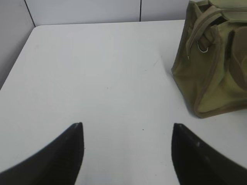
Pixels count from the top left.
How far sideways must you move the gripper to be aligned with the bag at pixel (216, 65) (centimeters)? 15.6 cm right or so.
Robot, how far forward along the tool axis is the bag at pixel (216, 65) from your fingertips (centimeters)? Roughly 22.0 cm.
